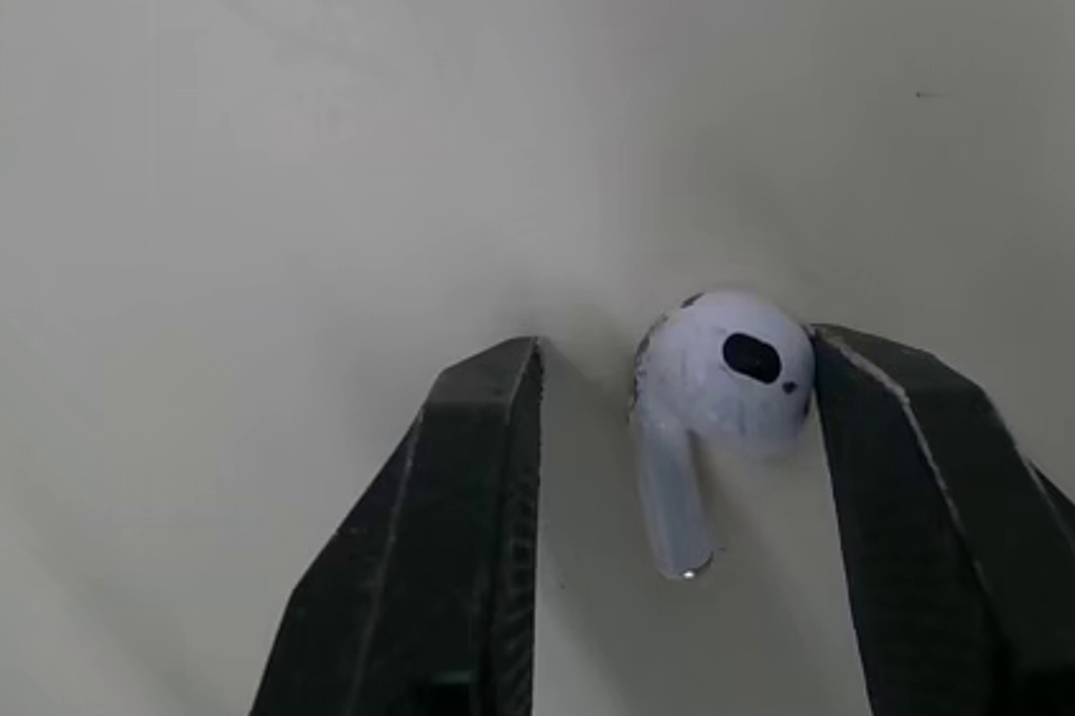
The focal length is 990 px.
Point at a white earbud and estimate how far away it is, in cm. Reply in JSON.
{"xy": [714, 393], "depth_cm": 9.9}
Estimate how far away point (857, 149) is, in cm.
9.7
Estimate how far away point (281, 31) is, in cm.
9.9
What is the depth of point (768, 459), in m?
0.104
